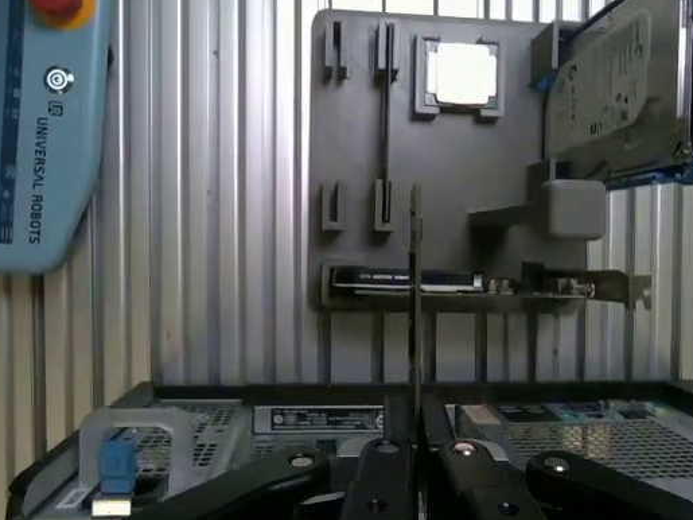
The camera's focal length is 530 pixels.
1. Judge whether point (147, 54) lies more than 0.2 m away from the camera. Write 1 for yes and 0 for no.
1
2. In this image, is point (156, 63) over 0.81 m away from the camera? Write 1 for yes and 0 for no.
0
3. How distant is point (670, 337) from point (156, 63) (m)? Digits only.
0.444
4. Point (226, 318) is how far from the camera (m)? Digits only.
0.385
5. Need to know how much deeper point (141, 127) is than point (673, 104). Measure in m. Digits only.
0.132
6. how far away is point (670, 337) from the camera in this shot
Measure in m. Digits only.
0.410
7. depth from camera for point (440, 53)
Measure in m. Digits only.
0.370
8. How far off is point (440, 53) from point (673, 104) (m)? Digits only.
0.168
